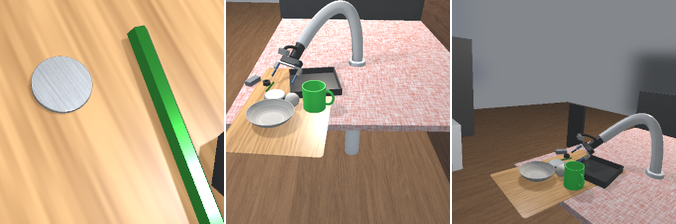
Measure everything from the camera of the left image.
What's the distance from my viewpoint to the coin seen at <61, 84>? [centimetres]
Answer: 15.5 centimetres.
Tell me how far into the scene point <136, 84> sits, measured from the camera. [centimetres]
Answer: 16.3 centimetres.
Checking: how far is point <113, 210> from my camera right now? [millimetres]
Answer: 143 millimetres.
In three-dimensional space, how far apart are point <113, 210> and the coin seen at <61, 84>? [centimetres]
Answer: 4.7 centimetres.
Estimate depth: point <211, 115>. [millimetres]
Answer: 163 millimetres.
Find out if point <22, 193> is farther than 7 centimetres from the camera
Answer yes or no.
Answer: Yes.
